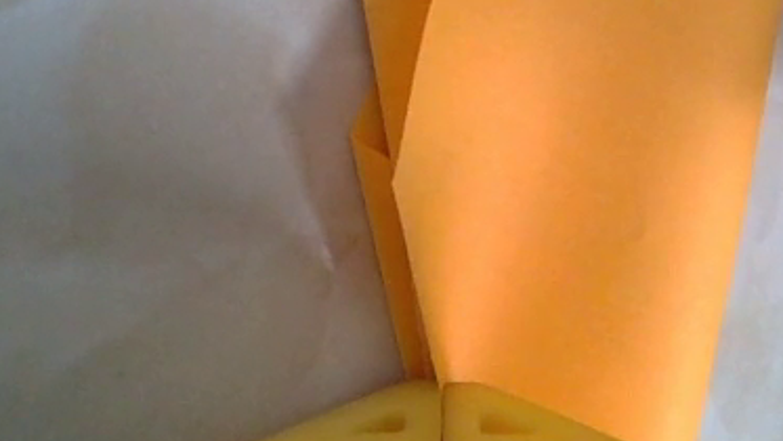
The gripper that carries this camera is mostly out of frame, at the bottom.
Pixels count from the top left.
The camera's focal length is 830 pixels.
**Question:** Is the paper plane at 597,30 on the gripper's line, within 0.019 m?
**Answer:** No

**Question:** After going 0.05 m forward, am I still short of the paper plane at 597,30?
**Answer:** No

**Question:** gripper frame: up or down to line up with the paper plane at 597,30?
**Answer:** Up

